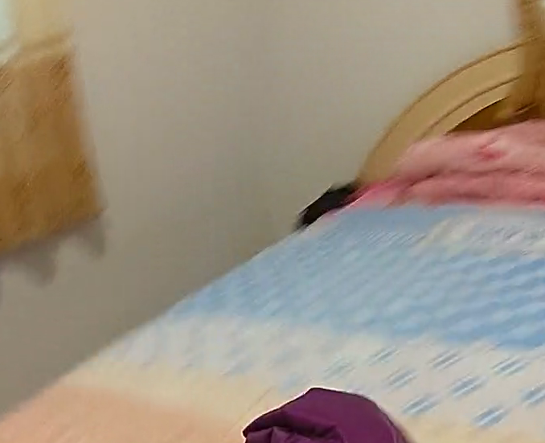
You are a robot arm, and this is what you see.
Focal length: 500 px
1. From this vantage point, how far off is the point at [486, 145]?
1334 millimeters
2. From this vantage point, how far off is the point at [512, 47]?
1587 millimeters
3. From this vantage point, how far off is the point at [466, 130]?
1764 millimeters
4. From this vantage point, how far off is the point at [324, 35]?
2066 millimeters
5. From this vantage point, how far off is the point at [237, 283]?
905 millimeters
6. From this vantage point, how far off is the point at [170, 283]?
1891 millimeters
